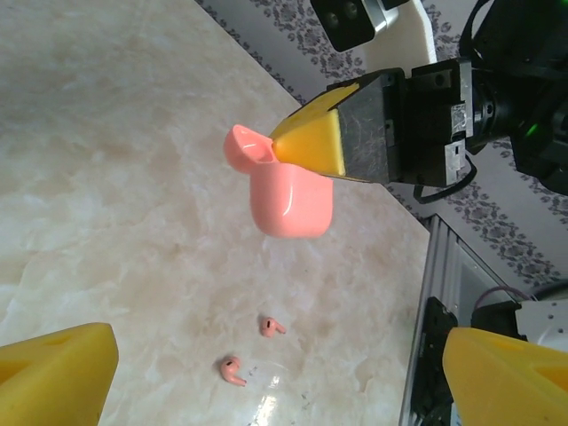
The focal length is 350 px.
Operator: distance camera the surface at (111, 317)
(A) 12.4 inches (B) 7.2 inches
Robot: A
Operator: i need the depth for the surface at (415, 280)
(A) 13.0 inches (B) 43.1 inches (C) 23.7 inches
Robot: C
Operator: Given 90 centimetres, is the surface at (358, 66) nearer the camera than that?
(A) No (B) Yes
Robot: B
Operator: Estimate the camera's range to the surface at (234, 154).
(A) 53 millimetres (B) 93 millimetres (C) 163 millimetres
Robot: C
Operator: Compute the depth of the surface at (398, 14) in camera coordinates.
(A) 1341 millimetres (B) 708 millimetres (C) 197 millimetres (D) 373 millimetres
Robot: C
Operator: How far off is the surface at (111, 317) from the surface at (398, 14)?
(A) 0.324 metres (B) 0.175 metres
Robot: A
